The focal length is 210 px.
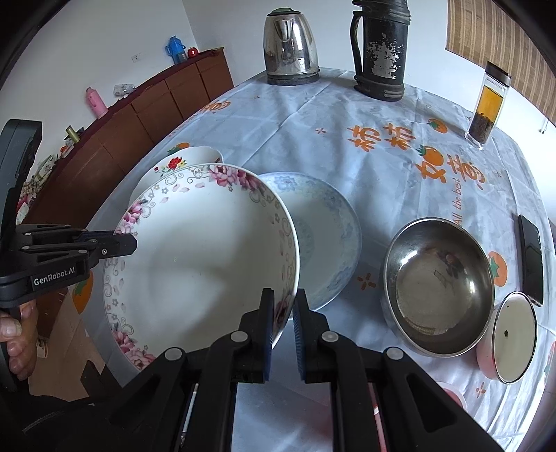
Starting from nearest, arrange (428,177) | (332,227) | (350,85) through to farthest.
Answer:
(332,227) → (428,177) → (350,85)

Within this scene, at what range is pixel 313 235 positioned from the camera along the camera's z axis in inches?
9.40

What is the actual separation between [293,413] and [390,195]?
0.935ft

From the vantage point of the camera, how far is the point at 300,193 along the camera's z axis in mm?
257

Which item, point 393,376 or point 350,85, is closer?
point 393,376

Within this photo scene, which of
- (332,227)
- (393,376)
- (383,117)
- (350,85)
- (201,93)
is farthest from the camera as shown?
(201,93)

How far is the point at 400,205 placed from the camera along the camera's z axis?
0.816 feet

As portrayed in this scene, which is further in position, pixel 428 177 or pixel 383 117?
pixel 383 117

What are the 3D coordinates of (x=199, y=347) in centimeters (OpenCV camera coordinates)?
(-5.9, 7.9, 13.4)

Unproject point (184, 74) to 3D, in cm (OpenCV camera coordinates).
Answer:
(-93.1, -160.2, 145.6)

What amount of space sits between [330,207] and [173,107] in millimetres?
2134

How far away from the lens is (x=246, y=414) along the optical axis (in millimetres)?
157

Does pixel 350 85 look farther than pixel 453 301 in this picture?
Yes

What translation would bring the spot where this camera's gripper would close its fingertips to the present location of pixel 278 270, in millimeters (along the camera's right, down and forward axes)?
(-3, -17, 8)

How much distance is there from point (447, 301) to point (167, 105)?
226.6 cm

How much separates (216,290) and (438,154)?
0.413 meters

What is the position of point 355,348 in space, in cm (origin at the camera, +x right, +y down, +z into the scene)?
(2.7, 4.0, 6.8)

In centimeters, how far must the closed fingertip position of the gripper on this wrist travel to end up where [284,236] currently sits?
3.9

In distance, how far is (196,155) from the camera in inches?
12.91

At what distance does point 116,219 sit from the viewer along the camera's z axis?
0.319 metres

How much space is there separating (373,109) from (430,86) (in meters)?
1.444

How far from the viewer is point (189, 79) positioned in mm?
1535

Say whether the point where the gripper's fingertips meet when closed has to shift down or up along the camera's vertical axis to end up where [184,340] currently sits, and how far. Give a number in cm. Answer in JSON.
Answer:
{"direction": "down", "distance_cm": 4.1}

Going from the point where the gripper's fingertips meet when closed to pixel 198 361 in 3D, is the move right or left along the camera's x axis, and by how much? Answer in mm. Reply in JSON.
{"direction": "left", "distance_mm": 32}

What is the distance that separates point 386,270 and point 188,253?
162mm

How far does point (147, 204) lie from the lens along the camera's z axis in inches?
6.64

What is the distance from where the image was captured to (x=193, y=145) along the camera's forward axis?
0.390 meters
